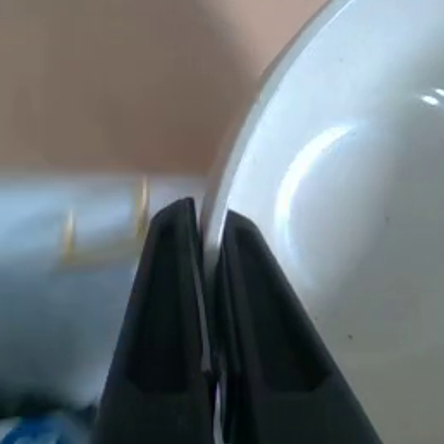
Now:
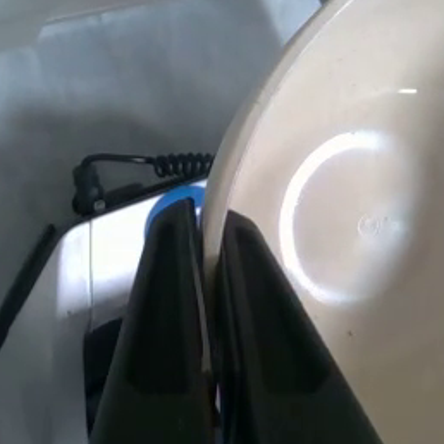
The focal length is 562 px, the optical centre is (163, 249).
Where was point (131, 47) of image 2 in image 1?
[25, 288]
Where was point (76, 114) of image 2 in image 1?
out of view
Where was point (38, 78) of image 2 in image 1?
out of view
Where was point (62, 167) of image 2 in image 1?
out of view
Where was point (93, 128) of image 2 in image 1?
out of view
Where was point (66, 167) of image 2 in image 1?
out of view
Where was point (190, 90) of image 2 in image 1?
[63, 327]
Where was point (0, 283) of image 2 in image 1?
out of view
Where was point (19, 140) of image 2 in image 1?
out of view
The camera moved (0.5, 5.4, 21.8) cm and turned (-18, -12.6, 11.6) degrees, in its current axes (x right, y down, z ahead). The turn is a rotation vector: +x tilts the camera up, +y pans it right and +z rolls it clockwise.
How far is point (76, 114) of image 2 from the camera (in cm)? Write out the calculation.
In image 1: out of view, so can't triangulate
Depth by eye: about 70.2 cm
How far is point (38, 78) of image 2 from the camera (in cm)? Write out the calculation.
In image 1: out of view, so can't triangulate
Depth by eye: about 67.7 cm
